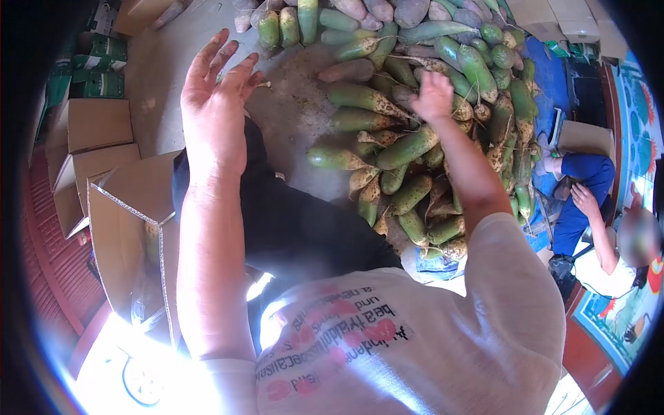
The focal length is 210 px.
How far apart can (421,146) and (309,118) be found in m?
0.325

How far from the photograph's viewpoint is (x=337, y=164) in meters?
0.579

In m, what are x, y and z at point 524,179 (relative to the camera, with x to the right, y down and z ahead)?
(0.647, -0.099, 0.573)

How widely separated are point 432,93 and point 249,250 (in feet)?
1.482

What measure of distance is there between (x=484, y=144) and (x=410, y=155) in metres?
0.285

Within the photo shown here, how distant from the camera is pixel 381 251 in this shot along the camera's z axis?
0.394 metres

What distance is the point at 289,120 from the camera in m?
0.570

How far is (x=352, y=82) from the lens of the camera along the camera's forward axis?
49.9 centimetres

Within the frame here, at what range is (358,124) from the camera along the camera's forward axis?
546mm

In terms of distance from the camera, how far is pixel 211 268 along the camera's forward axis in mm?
150

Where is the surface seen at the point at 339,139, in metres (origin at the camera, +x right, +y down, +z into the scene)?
(-0.024, -0.191, 0.591)

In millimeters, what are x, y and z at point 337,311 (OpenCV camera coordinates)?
(-11, 108, 200)

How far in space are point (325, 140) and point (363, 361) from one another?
566mm

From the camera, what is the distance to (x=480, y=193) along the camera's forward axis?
0.280 metres

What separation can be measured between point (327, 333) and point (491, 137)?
64.5 centimetres

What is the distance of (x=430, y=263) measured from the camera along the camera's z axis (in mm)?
808

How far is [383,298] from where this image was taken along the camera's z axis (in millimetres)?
207

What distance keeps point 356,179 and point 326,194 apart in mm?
109
